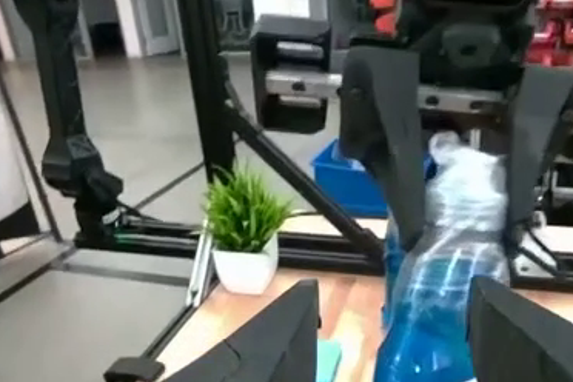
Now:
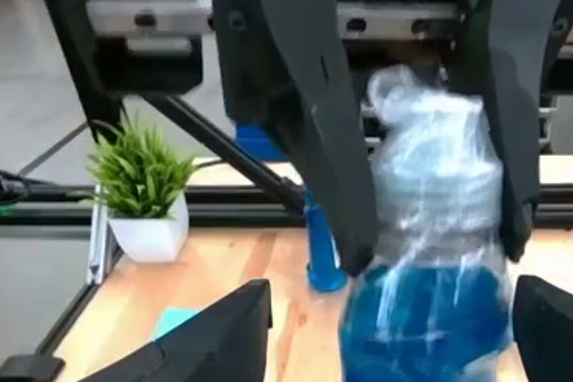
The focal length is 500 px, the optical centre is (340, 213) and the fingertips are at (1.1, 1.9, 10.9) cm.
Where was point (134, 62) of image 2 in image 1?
[283, 108]
